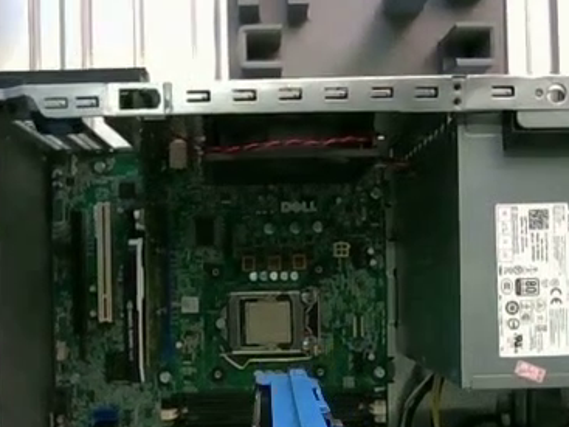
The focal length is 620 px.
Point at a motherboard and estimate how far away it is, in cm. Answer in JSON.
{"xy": [197, 278], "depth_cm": 44.8}
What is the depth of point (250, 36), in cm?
42.4
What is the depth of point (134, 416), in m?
0.447
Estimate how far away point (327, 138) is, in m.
0.306
